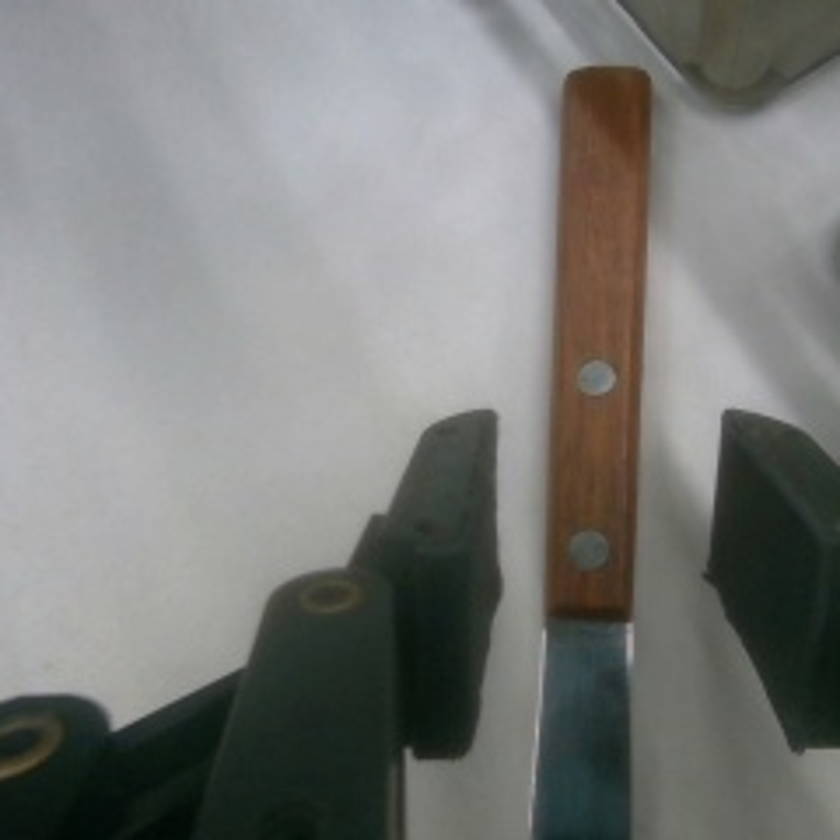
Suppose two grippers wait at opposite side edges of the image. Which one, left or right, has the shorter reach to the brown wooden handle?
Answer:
right
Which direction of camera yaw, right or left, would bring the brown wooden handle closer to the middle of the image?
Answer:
right
